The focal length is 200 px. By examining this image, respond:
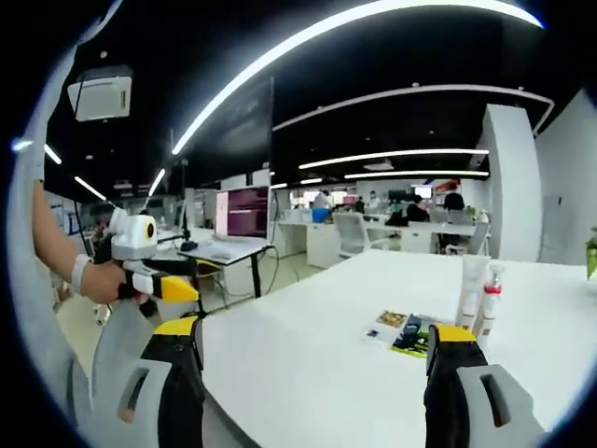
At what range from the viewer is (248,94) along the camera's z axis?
60.1 cm

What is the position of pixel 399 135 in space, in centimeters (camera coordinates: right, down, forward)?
(196.5, -220.2, 371.3)

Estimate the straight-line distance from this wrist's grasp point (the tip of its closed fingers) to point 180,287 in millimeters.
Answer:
159

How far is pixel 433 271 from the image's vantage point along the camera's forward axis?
732 mm

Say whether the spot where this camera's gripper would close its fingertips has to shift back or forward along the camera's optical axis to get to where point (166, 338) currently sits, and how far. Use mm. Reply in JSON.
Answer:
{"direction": "back", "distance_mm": 56}

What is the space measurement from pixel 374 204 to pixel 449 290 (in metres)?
5.301

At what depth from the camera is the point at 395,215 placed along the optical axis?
2.673m

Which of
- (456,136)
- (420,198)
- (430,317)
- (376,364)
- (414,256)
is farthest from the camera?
(420,198)

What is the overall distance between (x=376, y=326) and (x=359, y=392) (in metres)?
0.202

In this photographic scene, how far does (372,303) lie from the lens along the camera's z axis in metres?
0.521

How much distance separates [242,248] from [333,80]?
262.9cm

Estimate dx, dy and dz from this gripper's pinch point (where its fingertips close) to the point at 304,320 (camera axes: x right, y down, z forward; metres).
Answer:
(-0.029, 0.159, 0.330)

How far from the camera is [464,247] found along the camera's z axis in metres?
1.966

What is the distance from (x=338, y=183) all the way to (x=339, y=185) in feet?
0.209

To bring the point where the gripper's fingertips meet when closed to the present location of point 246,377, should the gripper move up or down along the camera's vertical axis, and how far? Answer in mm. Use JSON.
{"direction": "down", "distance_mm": 187}

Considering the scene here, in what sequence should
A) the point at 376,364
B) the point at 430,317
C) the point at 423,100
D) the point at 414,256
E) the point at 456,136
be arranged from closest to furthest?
the point at 376,364 → the point at 430,317 → the point at 414,256 → the point at 423,100 → the point at 456,136

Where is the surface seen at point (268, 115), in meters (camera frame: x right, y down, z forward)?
(-0.147, -0.401, 0.567)

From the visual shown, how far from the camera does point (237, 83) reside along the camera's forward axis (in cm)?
162.7

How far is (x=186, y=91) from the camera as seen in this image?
1733 millimetres

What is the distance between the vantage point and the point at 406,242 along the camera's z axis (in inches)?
89.57

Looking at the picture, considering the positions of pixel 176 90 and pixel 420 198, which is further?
pixel 420 198

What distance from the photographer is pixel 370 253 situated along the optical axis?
113.6 cm

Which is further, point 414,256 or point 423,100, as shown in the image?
point 423,100

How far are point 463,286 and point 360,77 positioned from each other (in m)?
2.790

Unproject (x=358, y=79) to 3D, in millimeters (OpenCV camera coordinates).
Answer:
(637, -2102, 2027)

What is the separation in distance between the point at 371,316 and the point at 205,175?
1.015 metres
